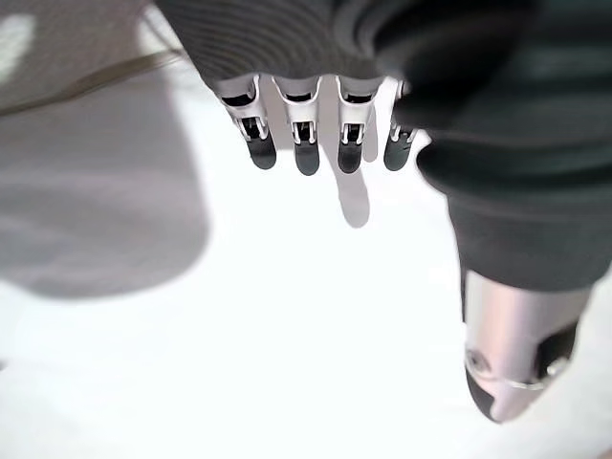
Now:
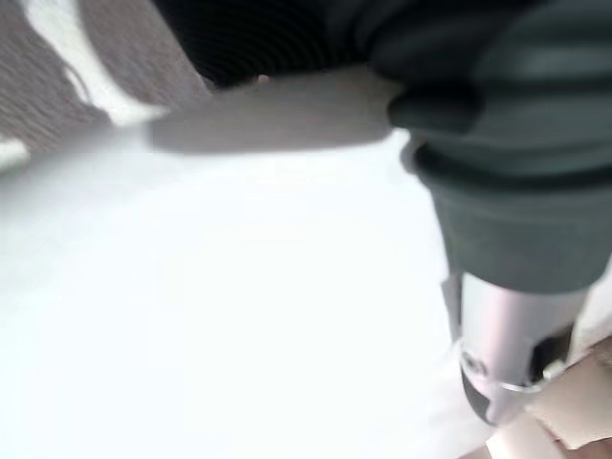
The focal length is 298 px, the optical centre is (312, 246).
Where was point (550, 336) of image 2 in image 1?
on the gripper
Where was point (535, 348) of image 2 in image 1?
on the gripper
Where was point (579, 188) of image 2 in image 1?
on the gripper
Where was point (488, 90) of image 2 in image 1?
on the gripper
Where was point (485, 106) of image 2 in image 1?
on the gripper
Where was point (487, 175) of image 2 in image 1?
on the gripper
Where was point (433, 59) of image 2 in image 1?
on the gripper
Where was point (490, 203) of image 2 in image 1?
on the gripper
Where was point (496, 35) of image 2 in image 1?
on the gripper
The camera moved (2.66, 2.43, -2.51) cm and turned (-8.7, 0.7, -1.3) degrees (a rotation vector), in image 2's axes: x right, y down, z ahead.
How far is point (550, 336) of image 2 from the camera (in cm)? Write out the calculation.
Same point in image 1: it moves with the camera, so can't triangulate
Estimated depth ~ 10.5 cm
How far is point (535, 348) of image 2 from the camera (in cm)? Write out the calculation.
Same point in image 1: it moves with the camera, so can't triangulate
Estimated depth ~ 10.8 cm
